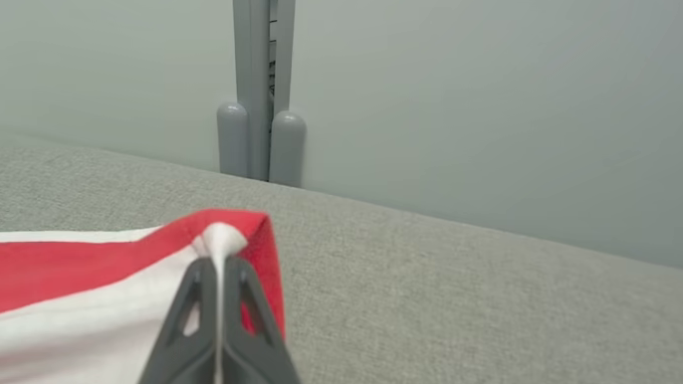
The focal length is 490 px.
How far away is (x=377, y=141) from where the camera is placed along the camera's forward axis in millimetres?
579

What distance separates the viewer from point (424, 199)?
615 millimetres

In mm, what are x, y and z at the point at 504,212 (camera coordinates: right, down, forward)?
(178, 25, 606)

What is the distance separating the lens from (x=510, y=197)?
0.59 metres

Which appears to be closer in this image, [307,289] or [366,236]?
[307,289]

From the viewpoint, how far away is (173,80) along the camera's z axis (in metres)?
0.57

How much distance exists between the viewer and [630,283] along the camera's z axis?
281mm

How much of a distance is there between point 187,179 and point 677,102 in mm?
435

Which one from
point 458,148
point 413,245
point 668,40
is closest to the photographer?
point 413,245

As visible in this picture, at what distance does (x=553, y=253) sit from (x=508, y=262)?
29 mm

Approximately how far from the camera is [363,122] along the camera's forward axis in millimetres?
568

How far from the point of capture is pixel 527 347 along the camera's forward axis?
9.07 inches

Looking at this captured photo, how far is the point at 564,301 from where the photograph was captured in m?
0.26

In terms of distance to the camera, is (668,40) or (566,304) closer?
(566,304)

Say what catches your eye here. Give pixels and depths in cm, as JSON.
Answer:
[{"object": "grey post", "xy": [260, 43], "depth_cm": 53.4}]

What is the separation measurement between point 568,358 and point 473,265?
6.2 centimetres

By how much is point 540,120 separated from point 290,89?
0.816 ft

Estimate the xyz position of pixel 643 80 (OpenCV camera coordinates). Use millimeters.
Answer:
(253, -94, 491)
